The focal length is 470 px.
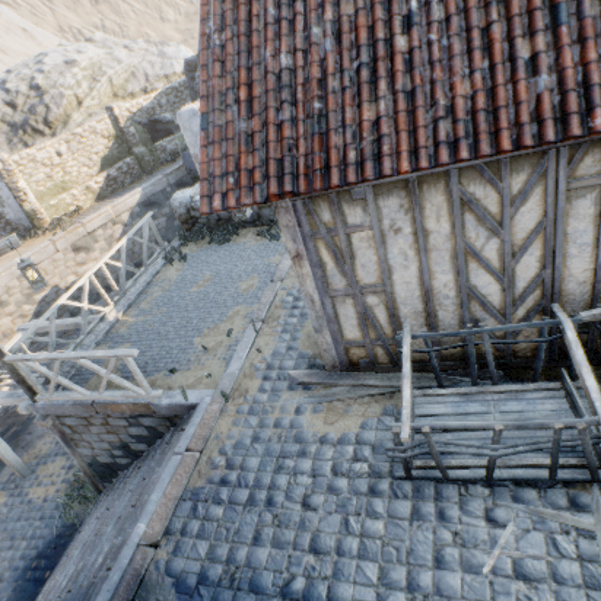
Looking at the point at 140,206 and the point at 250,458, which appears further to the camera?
the point at 140,206

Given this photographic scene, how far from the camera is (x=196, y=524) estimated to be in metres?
5.54

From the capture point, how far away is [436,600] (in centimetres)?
421

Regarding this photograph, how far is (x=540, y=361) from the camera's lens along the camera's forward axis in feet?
18.8

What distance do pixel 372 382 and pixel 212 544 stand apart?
10.0 ft

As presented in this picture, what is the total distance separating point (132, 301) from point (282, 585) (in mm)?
8345

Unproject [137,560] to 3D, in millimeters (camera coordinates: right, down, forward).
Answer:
(-1962, 3145, 5232)

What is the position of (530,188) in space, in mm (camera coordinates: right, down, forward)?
(2313, -1102, 5058)

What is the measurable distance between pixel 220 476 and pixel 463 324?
378 centimetres

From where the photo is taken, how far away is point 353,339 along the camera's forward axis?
22.1ft

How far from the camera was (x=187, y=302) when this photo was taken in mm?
10605

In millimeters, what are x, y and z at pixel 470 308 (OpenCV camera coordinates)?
(2106, 133, 6034)

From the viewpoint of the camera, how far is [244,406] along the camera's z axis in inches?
281

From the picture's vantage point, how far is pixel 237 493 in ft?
19.0

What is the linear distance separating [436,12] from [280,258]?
21.2 feet

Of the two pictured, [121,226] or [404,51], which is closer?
[404,51]

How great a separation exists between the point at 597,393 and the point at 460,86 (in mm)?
3241

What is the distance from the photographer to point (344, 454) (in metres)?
5.88

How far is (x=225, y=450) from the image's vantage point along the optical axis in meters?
6.47

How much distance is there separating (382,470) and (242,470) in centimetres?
186

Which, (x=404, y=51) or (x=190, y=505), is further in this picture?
(x=190, y=505)

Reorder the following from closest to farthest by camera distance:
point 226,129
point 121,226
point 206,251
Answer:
point 226,129, point 206,251, point 121,226

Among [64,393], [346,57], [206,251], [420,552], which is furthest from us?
[206,251]
